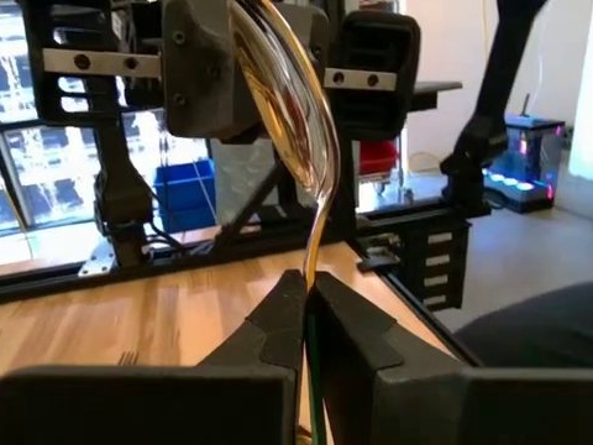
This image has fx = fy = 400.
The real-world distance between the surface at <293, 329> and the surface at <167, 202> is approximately 8.9 feet.
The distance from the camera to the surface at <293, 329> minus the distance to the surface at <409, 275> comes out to -2.3 feet.
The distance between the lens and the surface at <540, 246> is 7.7 feet.
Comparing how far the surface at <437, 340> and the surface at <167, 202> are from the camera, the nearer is the surface at <437, 340>.
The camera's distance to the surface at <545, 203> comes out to 9.2 feet.
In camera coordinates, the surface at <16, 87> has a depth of 9.0 feet.
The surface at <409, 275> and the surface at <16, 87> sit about 10.4 feet from each other.
